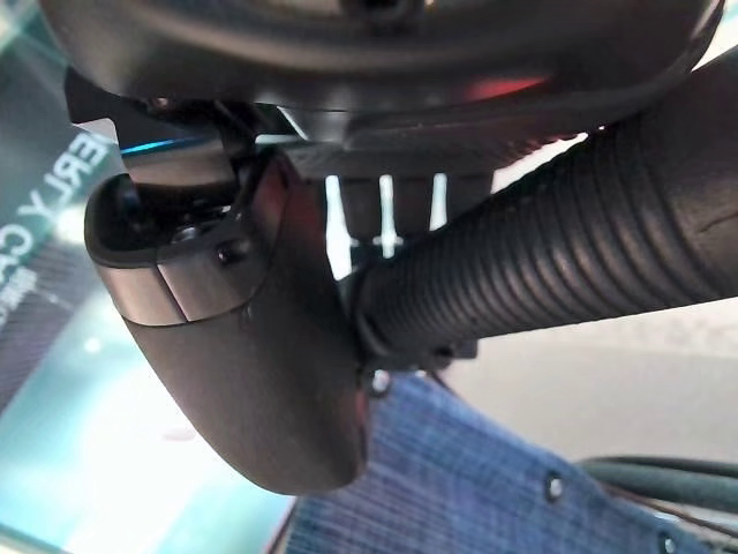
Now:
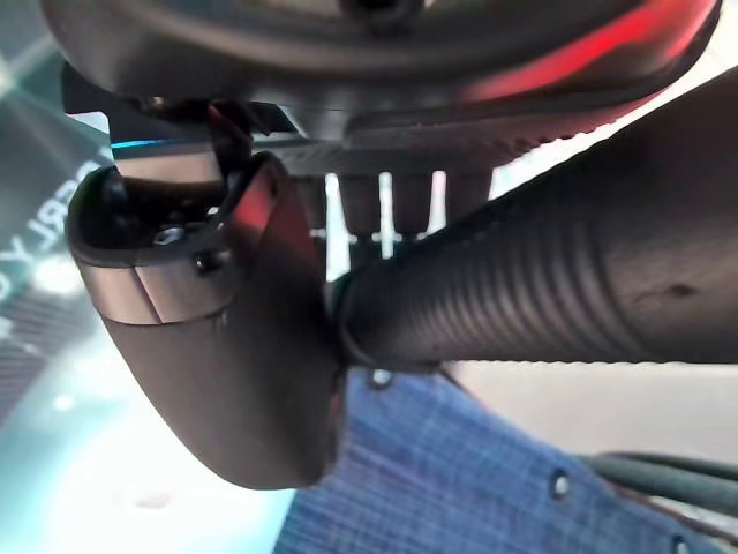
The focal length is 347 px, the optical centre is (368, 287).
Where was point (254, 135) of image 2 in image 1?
on the gripper
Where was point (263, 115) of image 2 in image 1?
on the gripper
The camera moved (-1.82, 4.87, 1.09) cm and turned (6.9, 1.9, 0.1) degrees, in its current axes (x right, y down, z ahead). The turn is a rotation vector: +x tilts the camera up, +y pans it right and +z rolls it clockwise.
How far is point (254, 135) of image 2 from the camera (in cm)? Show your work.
In image 1: it moves with the camera, so can't triangulate
Depth ≈ 6.7 cm
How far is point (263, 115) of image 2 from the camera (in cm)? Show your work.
In image 1: it moves with the camera, so can't triangulate
Depth ≈ 6.2 cm
